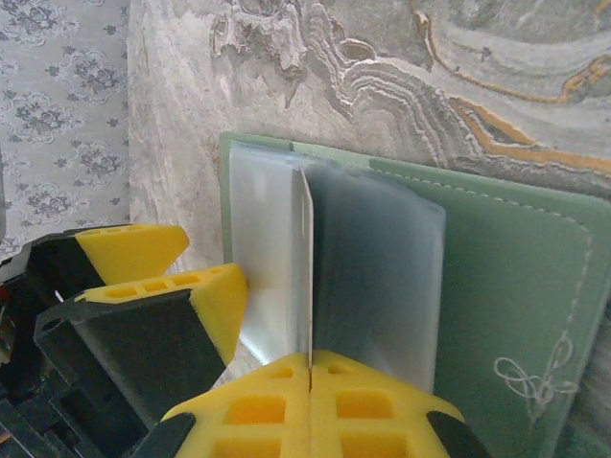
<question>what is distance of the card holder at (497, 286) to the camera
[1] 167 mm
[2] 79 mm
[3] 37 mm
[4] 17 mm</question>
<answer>[2]</answer>
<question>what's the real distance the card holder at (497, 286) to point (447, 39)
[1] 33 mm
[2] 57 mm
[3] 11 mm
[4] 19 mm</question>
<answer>[2]</answer>
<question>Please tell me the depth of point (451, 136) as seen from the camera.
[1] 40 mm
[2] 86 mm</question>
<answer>[2]</answer>
